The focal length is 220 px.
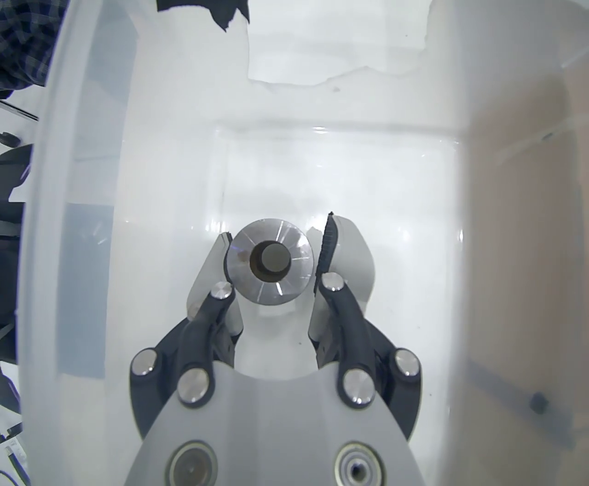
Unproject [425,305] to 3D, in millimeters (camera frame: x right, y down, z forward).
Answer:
(93, 48, 142)

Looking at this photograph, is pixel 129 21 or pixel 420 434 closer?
pixel 129 21

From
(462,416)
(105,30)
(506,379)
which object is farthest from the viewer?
(462,416)

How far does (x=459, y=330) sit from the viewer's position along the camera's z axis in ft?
0.45

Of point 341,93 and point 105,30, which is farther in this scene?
point 341,93

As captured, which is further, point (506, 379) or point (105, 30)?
point (506, 379)

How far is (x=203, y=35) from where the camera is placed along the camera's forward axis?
0.290 feet

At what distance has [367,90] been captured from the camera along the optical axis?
0.12m

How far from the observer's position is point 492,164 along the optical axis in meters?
0.12

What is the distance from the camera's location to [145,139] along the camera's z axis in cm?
15.1

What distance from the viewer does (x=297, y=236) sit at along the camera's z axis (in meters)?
0.10

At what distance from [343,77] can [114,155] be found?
159mm

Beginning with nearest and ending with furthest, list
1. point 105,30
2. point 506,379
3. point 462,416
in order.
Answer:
point 105,30, point 506,379, point 462,416

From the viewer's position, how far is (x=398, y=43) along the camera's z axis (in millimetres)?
154

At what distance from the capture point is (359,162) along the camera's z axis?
14.9 cm

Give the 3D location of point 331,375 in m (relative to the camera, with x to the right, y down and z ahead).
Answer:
(0.013, 0.039, 0.060)

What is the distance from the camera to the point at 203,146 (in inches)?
6.00

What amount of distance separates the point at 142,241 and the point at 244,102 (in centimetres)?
11.3

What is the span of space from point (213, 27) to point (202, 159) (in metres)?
0.08

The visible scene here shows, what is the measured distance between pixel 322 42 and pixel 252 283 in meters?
0.18

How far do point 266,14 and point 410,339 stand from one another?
0.26m

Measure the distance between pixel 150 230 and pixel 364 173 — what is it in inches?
5.95

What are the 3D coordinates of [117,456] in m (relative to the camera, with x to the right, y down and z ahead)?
(-0.122, 0.162, 0.143)
